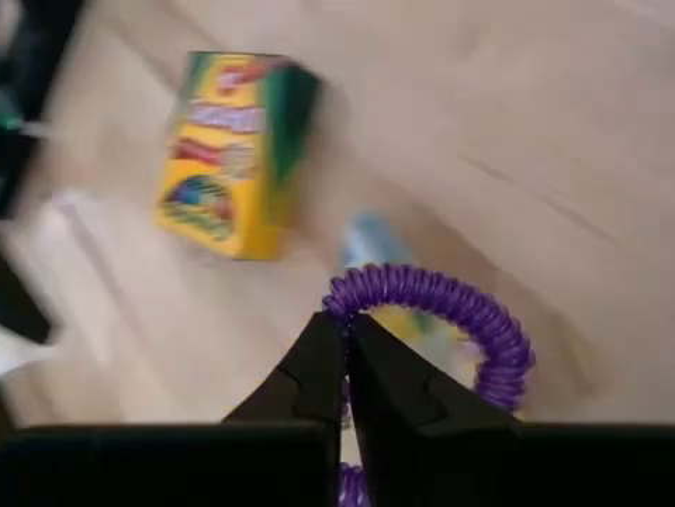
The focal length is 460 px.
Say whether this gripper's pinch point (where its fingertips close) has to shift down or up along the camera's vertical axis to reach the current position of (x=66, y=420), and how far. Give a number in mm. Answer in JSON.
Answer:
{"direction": "down", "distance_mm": 108}

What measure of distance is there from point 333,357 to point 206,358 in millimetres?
192

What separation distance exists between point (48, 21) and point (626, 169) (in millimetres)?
413

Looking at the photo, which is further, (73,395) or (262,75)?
(73,395)

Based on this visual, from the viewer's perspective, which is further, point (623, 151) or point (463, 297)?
point (623, 151)

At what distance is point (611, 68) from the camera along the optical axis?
6.15 inches

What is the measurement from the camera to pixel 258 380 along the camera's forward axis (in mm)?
231

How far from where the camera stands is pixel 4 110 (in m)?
0.364

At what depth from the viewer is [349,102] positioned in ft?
0.690

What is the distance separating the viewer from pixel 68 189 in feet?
1.138

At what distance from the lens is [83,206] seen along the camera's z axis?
1.090 ft

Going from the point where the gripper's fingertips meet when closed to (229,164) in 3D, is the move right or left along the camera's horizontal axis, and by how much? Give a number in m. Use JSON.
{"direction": "left", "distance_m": 0.053}

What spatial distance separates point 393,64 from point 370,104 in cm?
1.9

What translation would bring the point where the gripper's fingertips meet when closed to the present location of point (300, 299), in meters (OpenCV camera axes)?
(-0.020, 0.002, 0.109)

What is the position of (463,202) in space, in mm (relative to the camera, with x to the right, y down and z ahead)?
(48, -20, 180)

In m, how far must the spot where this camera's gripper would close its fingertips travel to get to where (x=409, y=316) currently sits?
0.055

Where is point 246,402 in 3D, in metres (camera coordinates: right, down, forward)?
(-0.013, 0.021, 0.064)

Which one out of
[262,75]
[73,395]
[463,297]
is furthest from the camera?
[73,395]

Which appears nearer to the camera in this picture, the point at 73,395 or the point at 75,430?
the point at 75,430

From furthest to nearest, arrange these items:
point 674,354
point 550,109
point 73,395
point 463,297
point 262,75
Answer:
point 73,395
point 262,75
point 550,109
point 674,354
point 463,297

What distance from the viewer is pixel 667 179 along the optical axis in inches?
5.77

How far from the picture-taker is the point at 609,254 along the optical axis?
15.4 centimetres

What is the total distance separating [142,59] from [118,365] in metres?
0.209

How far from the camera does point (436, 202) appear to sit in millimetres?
186

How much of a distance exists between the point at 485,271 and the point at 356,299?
0.087 meters

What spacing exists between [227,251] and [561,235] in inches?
5.44

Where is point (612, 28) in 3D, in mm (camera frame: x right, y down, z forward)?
(90, -74, 157)
